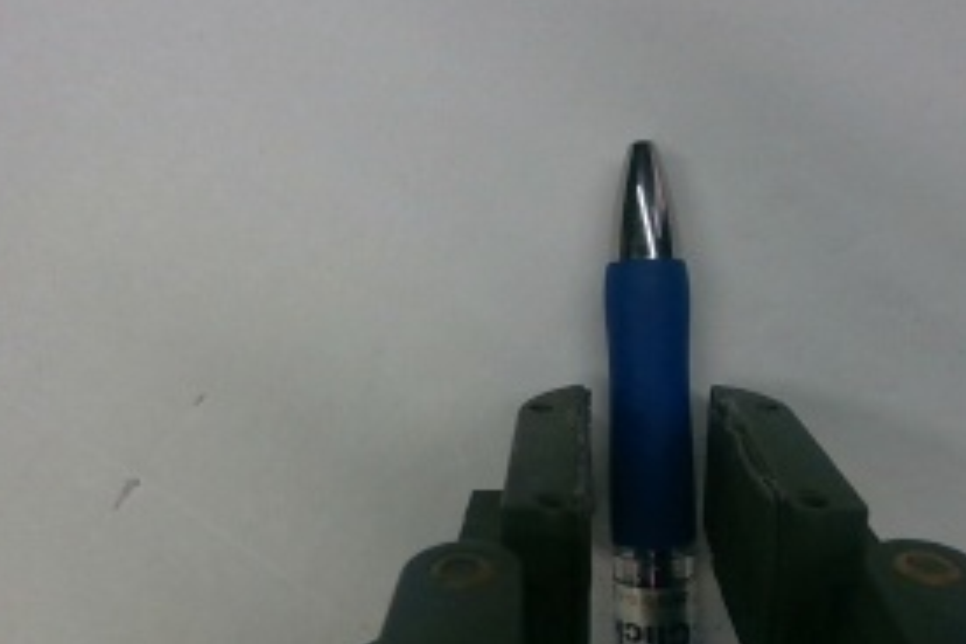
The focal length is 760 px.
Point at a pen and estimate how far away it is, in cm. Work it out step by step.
Pixel: (649, 432)
Opposite edges: (610, 484), (690, 481)
Size in pixels = √((690 - 610)² + (484 - 481)²) = 80 px
Actual size ≈ 1.0 cm
Depth = focal length · actual size / size in pixels = 760 · 1.0 / 80 = 9.5 cm
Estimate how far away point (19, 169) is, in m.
0.121
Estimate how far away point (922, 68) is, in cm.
10.9
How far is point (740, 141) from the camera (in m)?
0.112
